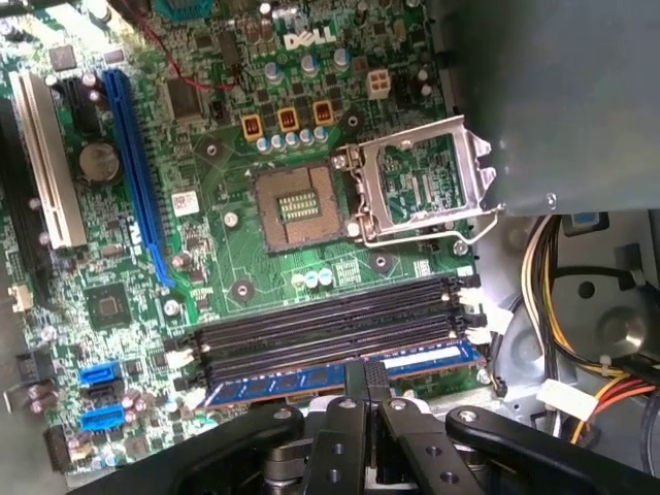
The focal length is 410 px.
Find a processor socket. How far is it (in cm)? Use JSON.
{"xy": [299, 206], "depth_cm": 21.5}
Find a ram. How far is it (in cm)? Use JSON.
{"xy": [310, 384], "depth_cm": 19.2}
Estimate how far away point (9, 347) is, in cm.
20.8
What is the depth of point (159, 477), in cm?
7.7
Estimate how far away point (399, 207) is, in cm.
21.7
